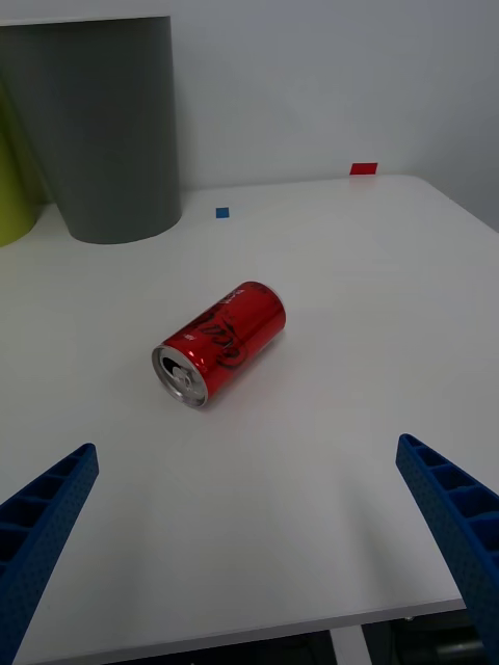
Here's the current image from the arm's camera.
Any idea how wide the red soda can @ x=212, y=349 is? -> 50 mm.
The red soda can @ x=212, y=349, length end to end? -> 111 mm.
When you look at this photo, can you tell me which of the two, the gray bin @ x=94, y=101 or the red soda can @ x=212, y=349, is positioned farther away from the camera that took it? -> The gray bin.
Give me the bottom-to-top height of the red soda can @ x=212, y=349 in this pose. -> 52 mm.
